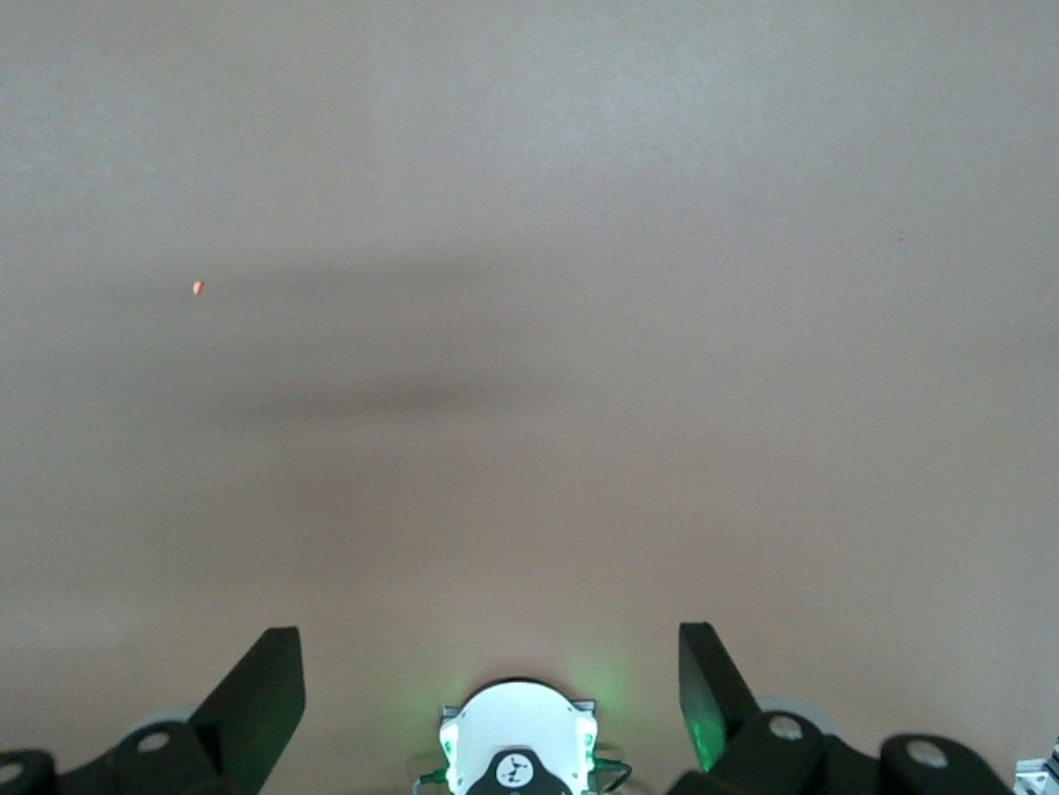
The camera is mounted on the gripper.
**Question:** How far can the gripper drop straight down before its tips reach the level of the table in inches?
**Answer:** I'd estimate 18.2 inches.

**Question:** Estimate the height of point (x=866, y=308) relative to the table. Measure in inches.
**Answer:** It's 0.0 inches up.

